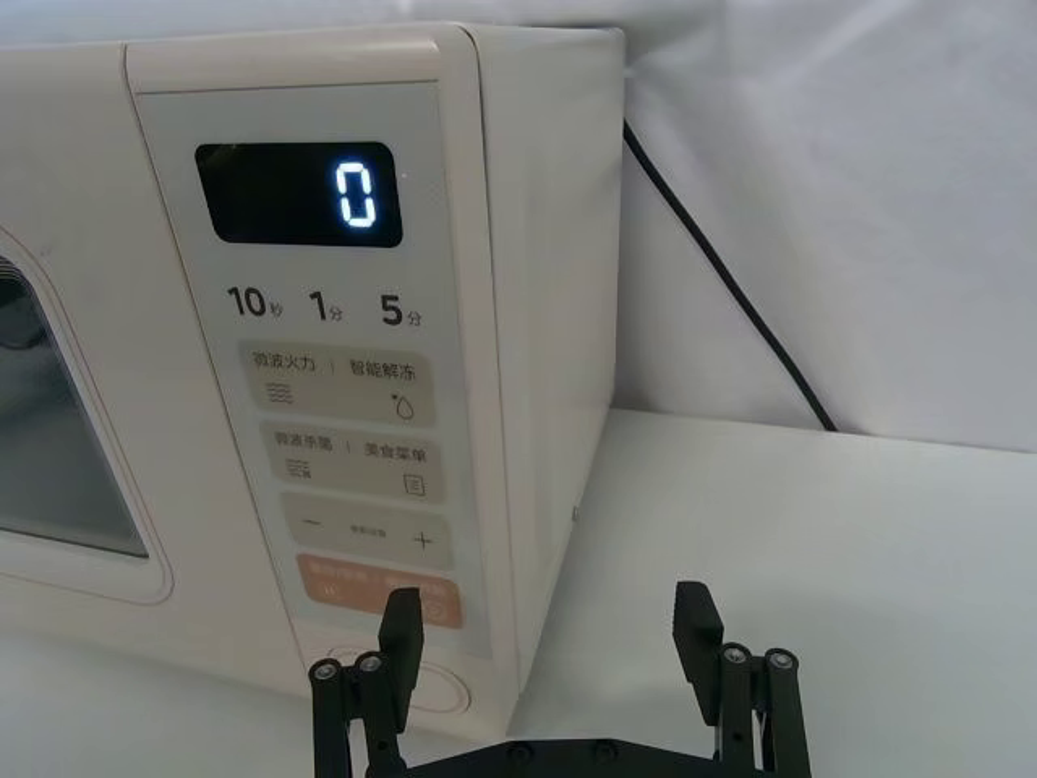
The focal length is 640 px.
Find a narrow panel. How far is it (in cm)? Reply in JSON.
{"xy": [334, 342], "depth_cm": 17.2}
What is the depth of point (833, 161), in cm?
36.0
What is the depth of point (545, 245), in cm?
22.0
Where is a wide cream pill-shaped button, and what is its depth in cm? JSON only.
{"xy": [435, 689], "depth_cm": 23.6}
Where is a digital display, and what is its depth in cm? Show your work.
Location: (300, 196)
Edges: (298, 143), (298, 245)
Apparent size = 245 - 143 = 102 px
Actual size: about 2.4 cm
Depth = focal length * actual size / apparent size = 640 * 2.4 / 102 = 15.1 cm
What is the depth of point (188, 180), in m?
0.160
